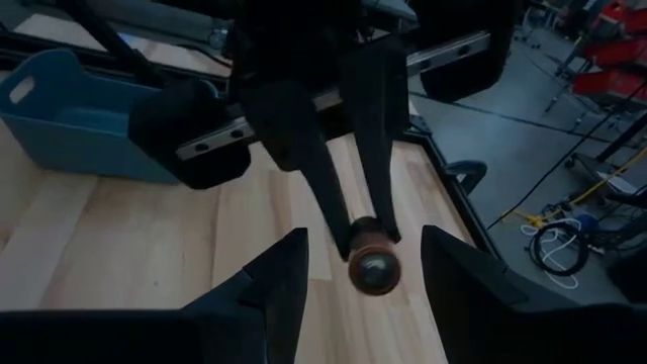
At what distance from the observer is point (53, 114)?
409 mm

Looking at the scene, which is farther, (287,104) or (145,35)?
(145,35)

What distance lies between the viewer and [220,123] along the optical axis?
168 mm

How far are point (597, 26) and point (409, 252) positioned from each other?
4.620 meters

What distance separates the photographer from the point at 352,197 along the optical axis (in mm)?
498

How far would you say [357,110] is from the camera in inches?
5.47

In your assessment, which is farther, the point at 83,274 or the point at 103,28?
the point at 103,28

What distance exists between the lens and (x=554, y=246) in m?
1.987

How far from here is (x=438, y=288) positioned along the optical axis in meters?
0.088

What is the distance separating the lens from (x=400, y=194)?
1.777 ft

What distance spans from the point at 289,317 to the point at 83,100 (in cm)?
49.4

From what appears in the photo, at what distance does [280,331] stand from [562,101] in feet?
16.026

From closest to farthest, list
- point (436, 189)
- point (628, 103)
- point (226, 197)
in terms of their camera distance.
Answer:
point (226, 197) < point (436, 189) < point (628, 103)

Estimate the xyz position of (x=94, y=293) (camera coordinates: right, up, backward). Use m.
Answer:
(-0.210, -0.100, -0.296)

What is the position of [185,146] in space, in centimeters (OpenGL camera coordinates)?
(-7.1, 1.9, -16.6)

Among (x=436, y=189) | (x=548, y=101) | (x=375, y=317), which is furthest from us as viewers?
(x=548, y=101)

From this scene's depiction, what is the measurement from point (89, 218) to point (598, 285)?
97.74 inches

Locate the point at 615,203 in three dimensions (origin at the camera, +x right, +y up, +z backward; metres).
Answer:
(2.145, -0.153, -2.419)

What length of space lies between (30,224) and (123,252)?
0.297ft

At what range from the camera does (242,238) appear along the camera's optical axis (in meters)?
0.387

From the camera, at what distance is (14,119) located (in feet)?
1.013

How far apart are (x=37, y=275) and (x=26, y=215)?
72mm

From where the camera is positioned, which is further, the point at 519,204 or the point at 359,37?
the point at 519,204
